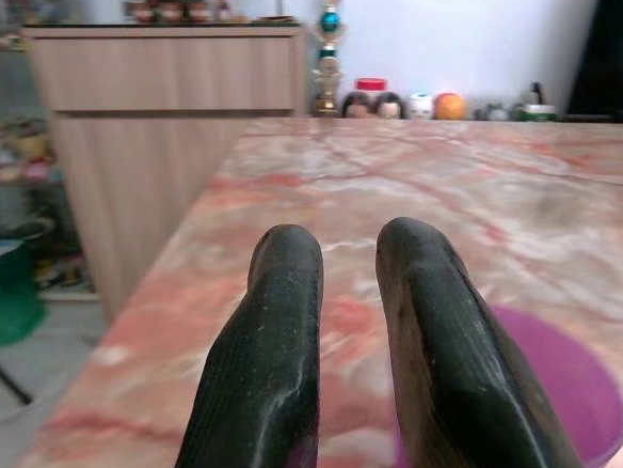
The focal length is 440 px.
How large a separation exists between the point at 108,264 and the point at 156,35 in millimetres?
633

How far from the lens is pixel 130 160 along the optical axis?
1.05m

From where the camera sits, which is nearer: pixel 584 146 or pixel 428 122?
pixel 584 146

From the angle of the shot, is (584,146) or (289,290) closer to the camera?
(289,290)

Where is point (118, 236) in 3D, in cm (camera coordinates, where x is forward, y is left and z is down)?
(115.8, 51.5, 0.7)

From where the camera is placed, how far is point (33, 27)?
896mm

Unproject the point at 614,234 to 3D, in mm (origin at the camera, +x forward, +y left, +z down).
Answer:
(424, -303, 1)

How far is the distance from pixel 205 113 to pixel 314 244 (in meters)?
0.97

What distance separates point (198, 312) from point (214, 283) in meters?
0.04

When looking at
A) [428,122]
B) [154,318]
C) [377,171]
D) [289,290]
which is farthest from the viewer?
[428,122]

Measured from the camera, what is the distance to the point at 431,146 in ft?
2.29

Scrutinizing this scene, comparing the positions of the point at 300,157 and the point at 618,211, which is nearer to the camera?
the point at 618,211

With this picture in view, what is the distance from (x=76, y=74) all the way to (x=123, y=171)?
23.7 cm

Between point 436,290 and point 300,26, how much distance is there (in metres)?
0.94

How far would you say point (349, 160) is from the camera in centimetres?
63.0

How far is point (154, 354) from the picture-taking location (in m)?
0.28

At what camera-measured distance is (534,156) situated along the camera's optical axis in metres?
0.66

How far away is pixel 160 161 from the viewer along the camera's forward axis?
1045mm

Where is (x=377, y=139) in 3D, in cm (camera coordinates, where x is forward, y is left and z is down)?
(73.8, -11.2, -16.3)

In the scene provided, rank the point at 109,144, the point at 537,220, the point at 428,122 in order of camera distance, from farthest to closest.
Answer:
the point at 109,144 → the point at 428,122 → the point at 537,220

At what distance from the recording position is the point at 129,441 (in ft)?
0.73

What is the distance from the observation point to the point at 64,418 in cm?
23.5

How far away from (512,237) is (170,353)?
325 mm
